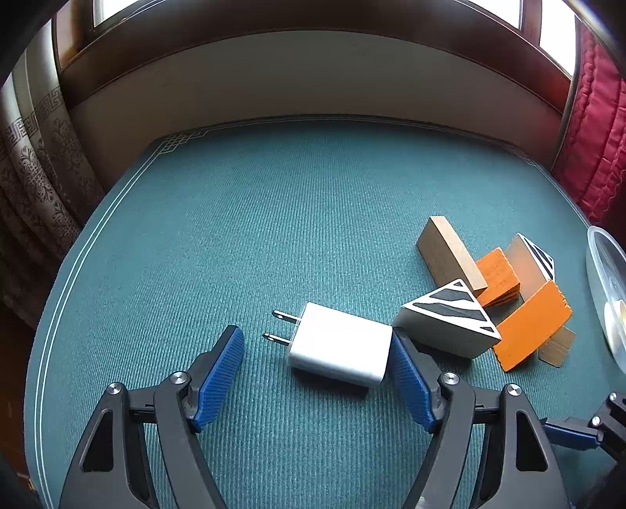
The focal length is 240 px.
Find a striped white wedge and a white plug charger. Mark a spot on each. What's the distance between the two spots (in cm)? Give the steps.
Striped white wedge: at (445, 320), depth ~ 9.7 cm
White plug charger: at (340, 345), depth ~ 10.0 cm
Difference in the image plane ~ 5.0 cm
Depth difference = 10.0 - 9.7 = 0.3 cm
Distance = sqrt(difference in the image plane**2 + depth difference**2) = sqrt(5.0**2 + 0.3**2) = 5.0 cm
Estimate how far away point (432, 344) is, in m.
0.112
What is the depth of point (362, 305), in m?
0.137
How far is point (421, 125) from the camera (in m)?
0.332
